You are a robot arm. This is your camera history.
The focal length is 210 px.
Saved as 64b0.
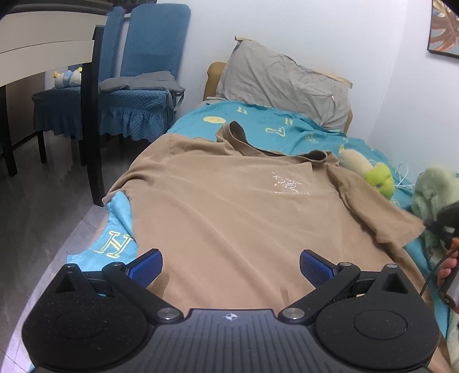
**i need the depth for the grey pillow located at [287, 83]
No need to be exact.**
It's about 87cm away.

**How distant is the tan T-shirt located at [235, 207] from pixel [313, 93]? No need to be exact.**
approx 89cm

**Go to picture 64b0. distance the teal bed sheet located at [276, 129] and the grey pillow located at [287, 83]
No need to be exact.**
The distance is about 39cm.

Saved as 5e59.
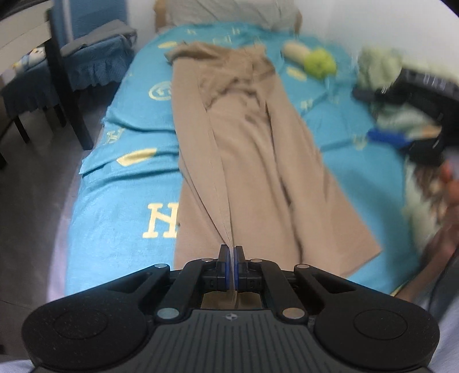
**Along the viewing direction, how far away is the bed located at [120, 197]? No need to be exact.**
About 25cm.

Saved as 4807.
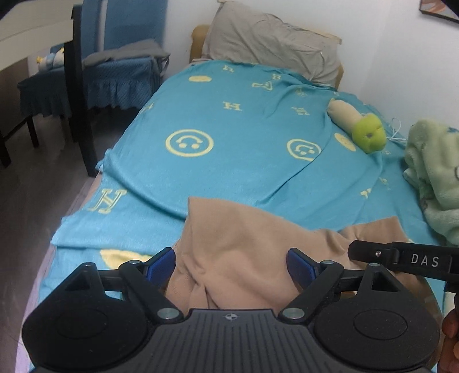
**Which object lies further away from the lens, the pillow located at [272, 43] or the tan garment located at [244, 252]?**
the pillow

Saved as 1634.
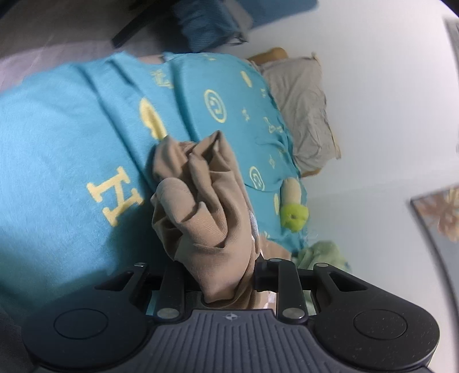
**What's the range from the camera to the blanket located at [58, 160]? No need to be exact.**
12cm from the camera.

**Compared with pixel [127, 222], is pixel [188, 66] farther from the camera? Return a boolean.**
True

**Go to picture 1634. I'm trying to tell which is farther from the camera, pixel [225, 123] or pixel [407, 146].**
The more distant is pixel [407, 146].

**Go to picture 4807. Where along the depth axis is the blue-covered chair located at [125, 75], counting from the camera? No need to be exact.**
It's about 70cm away.

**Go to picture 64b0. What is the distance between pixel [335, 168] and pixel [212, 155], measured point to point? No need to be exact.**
Close to 26cm.

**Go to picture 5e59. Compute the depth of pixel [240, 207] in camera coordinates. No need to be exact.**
It's about 22cm away.

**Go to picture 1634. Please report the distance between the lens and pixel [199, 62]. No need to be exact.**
It's 40cm away.

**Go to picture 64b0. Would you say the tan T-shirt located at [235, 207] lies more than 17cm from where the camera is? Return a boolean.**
True

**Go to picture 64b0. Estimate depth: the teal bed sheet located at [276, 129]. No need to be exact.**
It's roughly 66cm from the lens.

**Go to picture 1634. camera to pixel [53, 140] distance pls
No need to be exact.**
It's roughly 12cm from the lens.

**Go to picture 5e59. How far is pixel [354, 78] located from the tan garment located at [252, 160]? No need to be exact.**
Just about 70cm.

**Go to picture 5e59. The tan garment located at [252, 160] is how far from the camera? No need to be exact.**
I'd estimate 27cm.

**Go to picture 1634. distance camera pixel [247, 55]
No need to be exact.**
Around 110cm.

